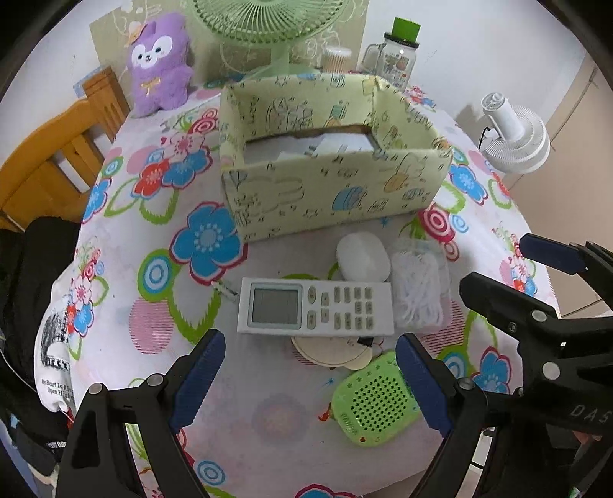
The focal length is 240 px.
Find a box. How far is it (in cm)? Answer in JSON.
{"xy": [292, 194], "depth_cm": 16.8}
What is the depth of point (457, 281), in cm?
22.5
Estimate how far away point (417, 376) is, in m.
0.084
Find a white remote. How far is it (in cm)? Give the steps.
Pixel: (273, 307)
Edges: (239, 305), (392, 311)
Span in pixels = sqrt((392 - 239)^2 + (311 - 305)^2) = 153 px
Actual span: about 12.0 cm
Depth = focal length * actual span / span in pixels = 240 * 12.0 / 153 = 18.8 cm
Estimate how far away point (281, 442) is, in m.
0.158
